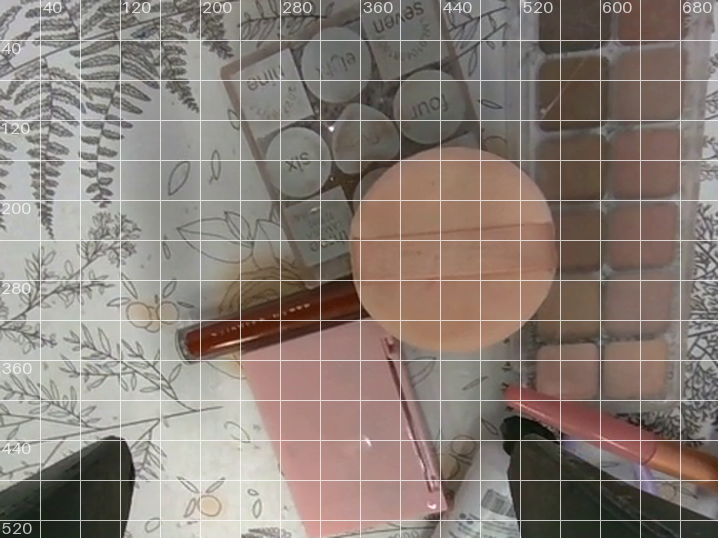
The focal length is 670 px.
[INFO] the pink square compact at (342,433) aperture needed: 5.3 cm
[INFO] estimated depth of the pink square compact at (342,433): 22.5 cm
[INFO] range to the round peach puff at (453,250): 18.8 cm
